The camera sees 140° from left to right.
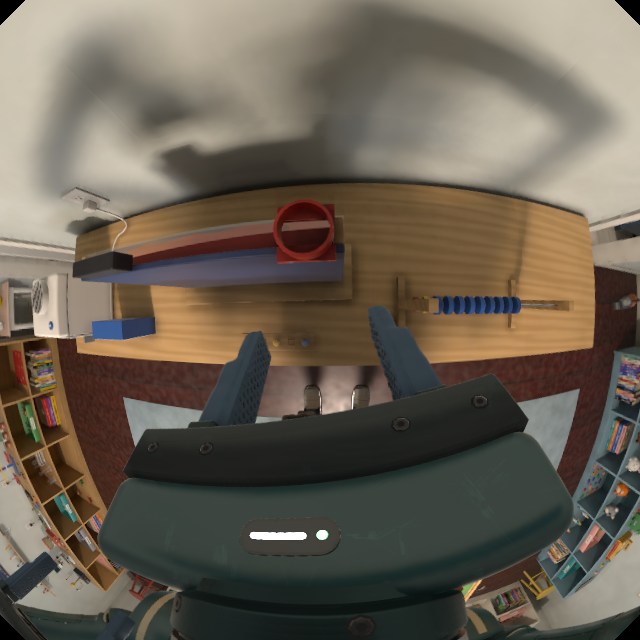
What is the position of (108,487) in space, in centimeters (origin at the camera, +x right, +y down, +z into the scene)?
(-212.2, 168.1, 162.9)

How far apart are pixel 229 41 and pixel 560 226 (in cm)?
87.1

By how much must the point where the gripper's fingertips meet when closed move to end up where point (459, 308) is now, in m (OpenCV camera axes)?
(0.216, -0.026, 0.211)

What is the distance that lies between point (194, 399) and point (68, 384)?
1.553 m

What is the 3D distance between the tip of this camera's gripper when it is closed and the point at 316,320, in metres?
0.424

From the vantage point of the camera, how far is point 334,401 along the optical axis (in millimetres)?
1365

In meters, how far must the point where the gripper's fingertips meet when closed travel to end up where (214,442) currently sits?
0.098

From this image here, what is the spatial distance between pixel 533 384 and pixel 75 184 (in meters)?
2.247

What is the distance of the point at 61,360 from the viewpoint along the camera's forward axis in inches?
61.37

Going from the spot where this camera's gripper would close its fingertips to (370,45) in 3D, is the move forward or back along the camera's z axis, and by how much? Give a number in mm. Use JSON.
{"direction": "forward", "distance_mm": 21}

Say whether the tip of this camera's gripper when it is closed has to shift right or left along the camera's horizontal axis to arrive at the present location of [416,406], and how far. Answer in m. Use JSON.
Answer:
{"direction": "right", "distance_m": 0.025}

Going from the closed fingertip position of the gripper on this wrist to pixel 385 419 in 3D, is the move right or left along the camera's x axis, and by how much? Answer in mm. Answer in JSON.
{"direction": "right", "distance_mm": 17}

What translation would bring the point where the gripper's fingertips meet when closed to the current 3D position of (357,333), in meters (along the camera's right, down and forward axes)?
(0.084, 0.022, 0.419)

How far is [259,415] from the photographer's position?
1406 millimetres

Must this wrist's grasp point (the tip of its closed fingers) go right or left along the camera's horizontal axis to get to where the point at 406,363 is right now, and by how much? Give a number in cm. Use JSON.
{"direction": "right", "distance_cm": 3.4}

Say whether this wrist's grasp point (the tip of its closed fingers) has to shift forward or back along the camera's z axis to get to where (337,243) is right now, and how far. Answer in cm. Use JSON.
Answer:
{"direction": "forward", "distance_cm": 7.6}

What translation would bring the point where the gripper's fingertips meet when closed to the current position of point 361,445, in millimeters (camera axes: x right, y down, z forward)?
(11, 20, -99)

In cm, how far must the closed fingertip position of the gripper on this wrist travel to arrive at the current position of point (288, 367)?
125.4

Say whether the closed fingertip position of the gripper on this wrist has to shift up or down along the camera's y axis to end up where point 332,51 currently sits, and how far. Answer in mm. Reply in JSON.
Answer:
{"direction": "up", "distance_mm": 315}

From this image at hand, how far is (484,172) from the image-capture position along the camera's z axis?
0.444m
